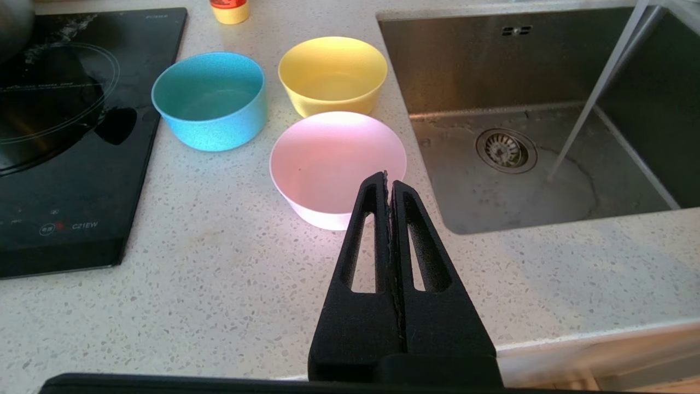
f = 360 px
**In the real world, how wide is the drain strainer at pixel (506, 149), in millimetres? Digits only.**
119

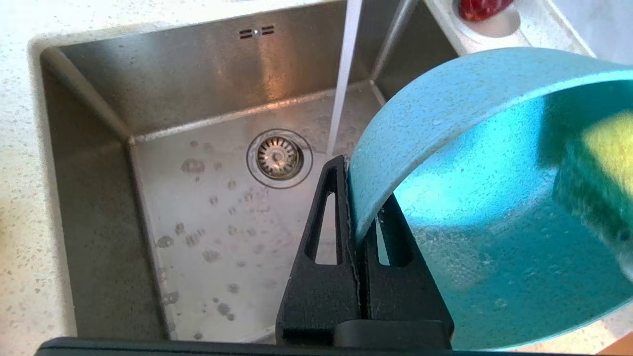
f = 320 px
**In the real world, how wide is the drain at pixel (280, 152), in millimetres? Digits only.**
122

